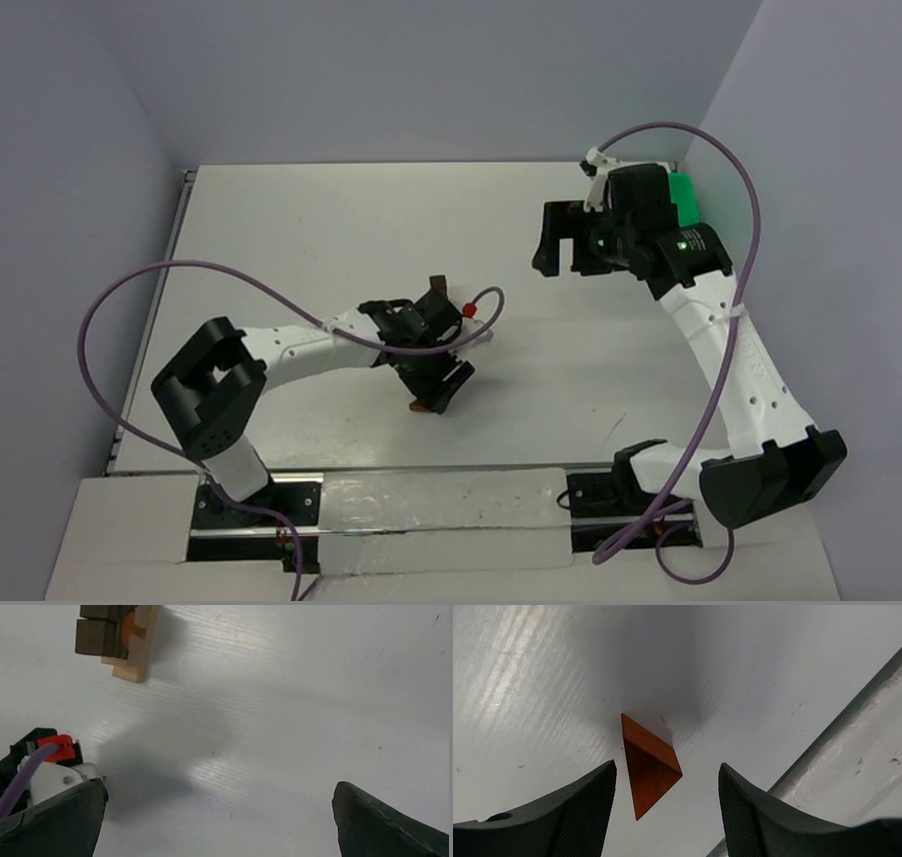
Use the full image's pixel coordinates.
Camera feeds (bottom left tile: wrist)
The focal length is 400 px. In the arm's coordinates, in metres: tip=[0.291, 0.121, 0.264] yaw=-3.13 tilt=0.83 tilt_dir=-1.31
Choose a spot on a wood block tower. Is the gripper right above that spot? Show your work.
Wood block tower: pixel (116, 631)
Where the gripper would land: (299, 739)
Error right in the image ~ -0.152 m
Error up in the image ~ 0.099 m
Image right, in the arm's axes = (cos(yaw), sin(yaw)) = (cos(-3.13), sin(-3.13)) = (-1.000, -0.012)
Image up, in the arm's axes = (-sin(yaw), cos(yaw)) = (0.012, -1.000)
Move = error right * image right + error up * image up = -0.152 * (-1.000, -0.012) + 0.099 * (0.012, -1.000) = (0.153, -0.097) m
New position = tip + move = (0.291, 0.121) + (0.153, -0.097) = (0.444, 0.024) m
Distance to move = sqrt(0.153**2 + (-0.097)**2) = 0.181 m
Lined up (within 0.02 m)? 0.181 >= 0.02, so no
